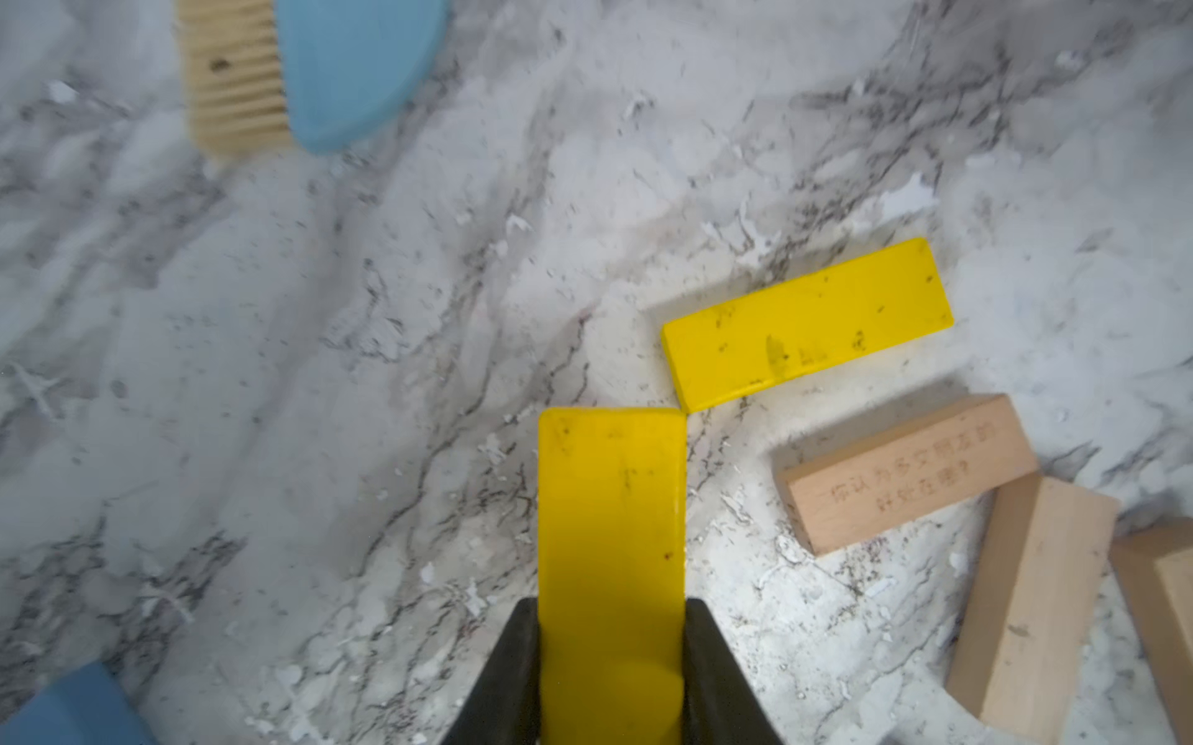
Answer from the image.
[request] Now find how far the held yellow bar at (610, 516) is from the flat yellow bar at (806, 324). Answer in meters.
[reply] 0.099 m
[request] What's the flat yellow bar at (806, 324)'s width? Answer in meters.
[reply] 0.029 m
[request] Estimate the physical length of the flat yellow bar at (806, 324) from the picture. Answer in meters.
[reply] 0.092 m
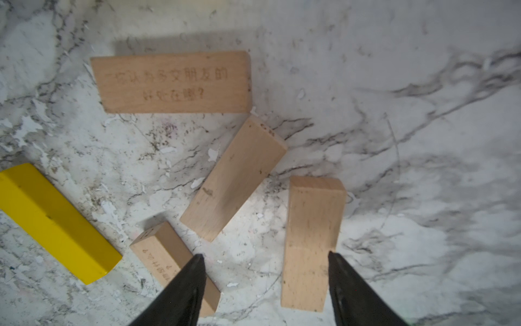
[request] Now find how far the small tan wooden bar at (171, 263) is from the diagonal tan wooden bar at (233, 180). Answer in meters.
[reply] 0.078 m
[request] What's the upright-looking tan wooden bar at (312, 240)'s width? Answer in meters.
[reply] 0.029 m
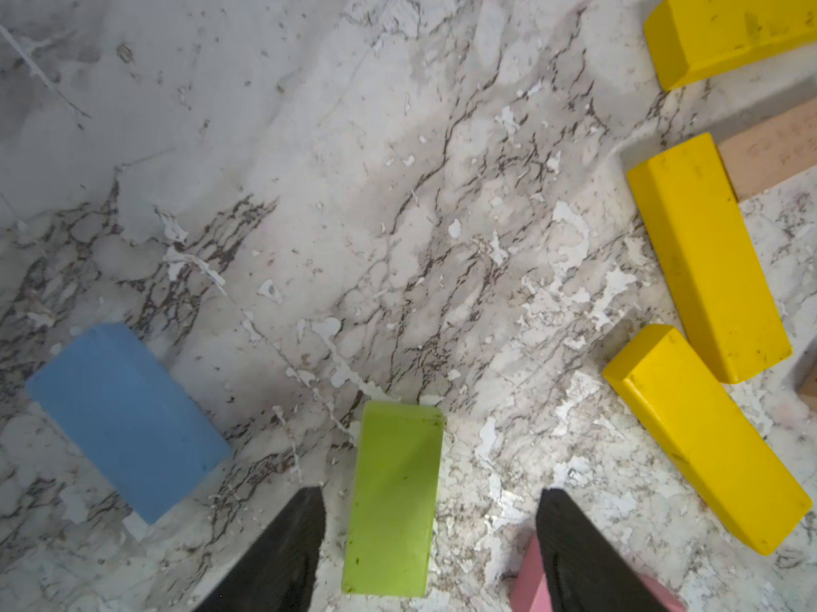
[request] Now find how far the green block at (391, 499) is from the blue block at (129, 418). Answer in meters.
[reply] 0.092 m
